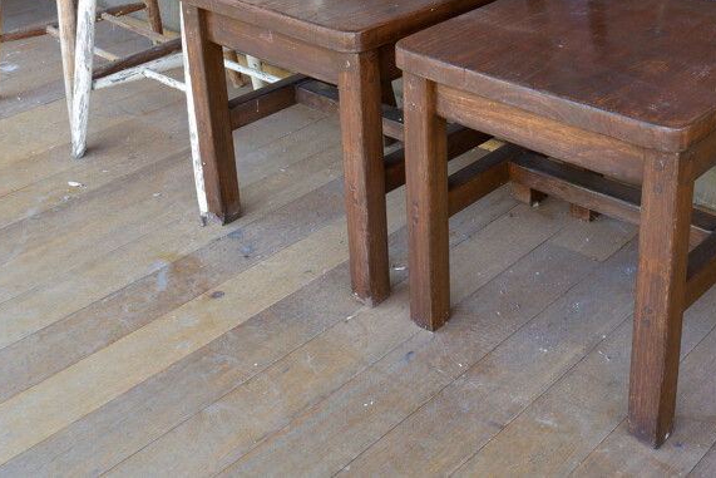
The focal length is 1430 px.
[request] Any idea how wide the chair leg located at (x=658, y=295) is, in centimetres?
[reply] about 5.7cm
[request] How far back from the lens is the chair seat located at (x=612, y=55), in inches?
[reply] about 72.3in
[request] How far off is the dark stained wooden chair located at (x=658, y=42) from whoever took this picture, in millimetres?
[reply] about 1880mm
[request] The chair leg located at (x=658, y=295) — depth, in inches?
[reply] about 69.1in
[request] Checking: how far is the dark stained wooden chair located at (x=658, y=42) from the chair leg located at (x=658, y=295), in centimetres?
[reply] about 33.6cm
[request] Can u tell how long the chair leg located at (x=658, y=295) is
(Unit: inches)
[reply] about 14.1in
